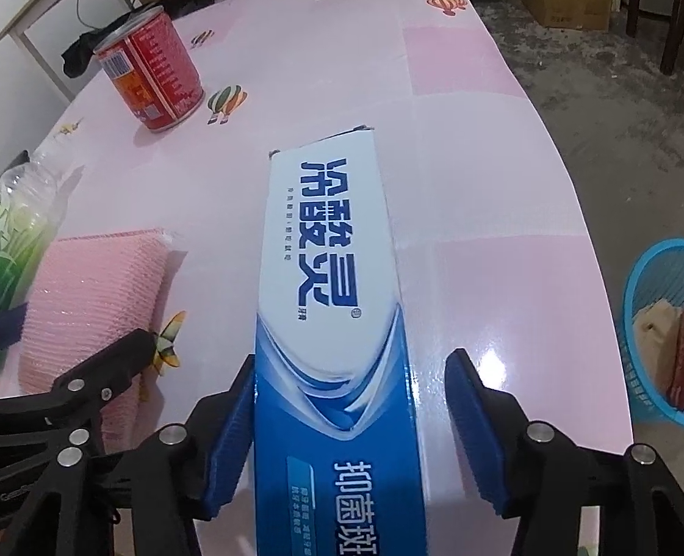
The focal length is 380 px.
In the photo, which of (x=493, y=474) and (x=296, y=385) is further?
(x=296, y=385)

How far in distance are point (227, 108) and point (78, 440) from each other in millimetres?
249

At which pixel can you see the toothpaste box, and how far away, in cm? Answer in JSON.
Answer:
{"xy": [334, 354], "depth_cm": 10.4}

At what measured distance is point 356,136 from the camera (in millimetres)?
146

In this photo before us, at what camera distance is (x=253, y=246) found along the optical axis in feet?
0.586

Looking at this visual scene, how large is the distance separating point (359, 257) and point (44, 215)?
0.292 meters

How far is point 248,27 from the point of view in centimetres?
34.1

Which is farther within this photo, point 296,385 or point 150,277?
point 150,277

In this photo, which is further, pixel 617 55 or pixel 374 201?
pixel 617 55

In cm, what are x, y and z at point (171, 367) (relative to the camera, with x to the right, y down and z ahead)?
(-7.9, 4.1, 15.8)

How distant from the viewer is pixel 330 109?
0.216 metres

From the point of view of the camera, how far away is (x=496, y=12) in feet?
3.483

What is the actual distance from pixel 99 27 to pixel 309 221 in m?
1.640

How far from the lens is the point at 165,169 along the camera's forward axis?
238 mm

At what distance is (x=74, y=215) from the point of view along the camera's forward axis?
25.7 cm

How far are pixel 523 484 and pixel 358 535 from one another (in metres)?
0.042

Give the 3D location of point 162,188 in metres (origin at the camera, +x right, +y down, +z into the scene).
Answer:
(-0.121, -0.059, 0.228)

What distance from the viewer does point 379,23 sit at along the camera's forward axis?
26.3 cm
